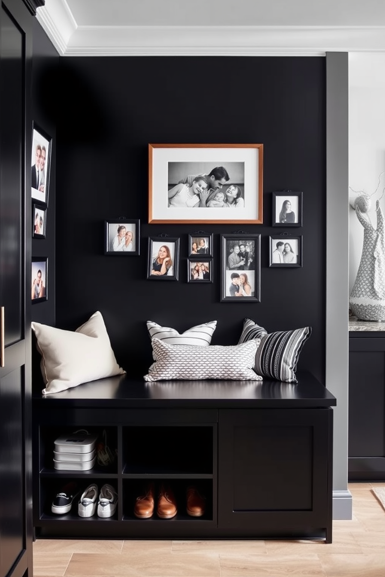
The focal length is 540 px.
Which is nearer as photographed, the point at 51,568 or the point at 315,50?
the point at 51,568

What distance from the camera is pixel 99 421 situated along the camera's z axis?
254 centimetres

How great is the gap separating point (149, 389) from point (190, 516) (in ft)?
2.08

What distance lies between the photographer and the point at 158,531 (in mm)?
2590

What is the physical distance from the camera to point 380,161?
3.79 meters

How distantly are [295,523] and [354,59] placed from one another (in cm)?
251

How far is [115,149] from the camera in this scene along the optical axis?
10.1 feet

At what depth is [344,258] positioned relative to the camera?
3.04 metres

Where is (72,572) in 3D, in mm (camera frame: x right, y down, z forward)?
(-514, 1217, 2305)

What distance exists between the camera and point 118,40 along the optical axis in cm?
300

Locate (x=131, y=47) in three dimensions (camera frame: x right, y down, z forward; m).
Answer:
(-0.34, -1.34, 3.01)

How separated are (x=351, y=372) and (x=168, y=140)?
1.73 m

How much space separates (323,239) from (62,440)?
177cm

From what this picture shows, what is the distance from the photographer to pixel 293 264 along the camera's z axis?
3063 mm

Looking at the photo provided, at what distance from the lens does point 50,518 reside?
2.57 metres

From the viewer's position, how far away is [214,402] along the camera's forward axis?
249 centimetres

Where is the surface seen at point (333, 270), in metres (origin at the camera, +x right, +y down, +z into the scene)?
(0.79, -0.10, 3.05)

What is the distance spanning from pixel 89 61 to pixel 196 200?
98cm

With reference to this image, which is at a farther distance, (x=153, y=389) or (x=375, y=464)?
(x=375, y=464)

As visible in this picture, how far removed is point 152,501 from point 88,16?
8.25ft
